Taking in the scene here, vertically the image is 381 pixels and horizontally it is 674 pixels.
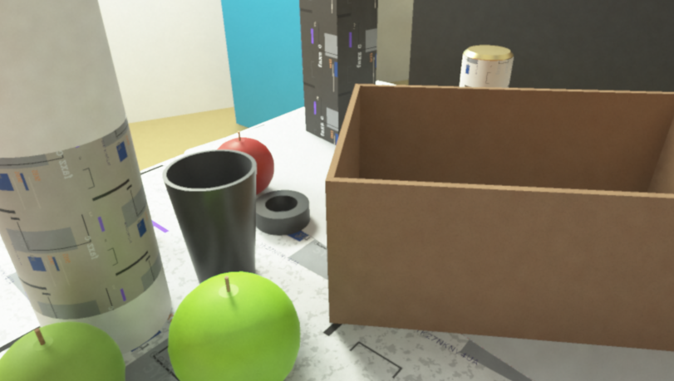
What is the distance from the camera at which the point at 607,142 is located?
460 mm

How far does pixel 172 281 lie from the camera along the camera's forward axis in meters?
0.400

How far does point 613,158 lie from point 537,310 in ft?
0.741

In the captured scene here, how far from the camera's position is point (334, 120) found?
2.021 ft

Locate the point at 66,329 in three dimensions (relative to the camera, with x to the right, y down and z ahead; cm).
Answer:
(-15.3, 7.9, 27.2)

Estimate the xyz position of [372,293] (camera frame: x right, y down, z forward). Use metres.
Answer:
(0.025, 0.072, 0.337)

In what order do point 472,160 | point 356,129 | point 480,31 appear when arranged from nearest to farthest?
point 356,129, point 472,160, point 480,31

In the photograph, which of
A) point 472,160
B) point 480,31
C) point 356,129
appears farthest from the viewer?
point 480,31

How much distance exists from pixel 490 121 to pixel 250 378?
32.9 cm

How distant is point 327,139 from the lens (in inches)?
25.24

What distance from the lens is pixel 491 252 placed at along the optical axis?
30.7 centimetres

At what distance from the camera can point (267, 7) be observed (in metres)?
2.101

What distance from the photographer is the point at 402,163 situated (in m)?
0.499

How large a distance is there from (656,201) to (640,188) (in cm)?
23.7

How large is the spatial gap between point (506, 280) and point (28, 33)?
305mm

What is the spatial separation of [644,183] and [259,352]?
41.9cm

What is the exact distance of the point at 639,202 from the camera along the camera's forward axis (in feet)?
0.909

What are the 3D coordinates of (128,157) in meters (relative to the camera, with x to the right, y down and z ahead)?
(-0.130, -0.021, 0.299)

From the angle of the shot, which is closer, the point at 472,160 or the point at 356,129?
the point at 356,129

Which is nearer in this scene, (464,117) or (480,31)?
(464,117)

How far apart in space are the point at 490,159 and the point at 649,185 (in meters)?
0.158

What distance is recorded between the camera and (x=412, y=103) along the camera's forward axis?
46.6cm
